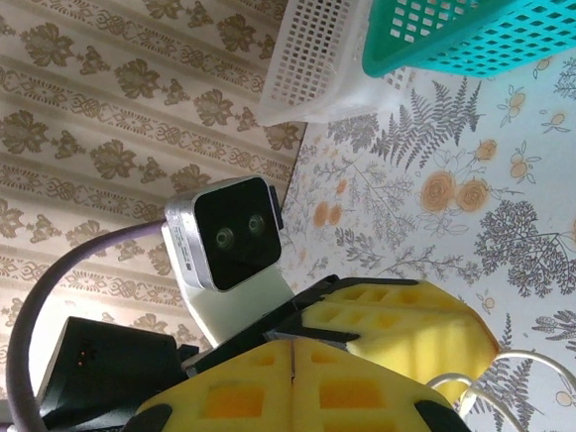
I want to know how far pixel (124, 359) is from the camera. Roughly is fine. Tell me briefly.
By my estimate, pixel (124, 359) is 191mm from the camera.
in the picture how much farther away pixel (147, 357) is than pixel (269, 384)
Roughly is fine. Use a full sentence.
The offset in depth of pixel (147, 357) relative to pixel (269, 384) is 127mm.
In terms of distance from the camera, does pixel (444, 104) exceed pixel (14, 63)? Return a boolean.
false
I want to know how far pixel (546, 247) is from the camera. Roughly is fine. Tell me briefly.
The picture puts pixel (546, 247) at a depth of 257mm.
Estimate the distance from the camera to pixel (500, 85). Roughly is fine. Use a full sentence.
Seen from the camera, pixel (500, 85) lies at a depth of 325mm.
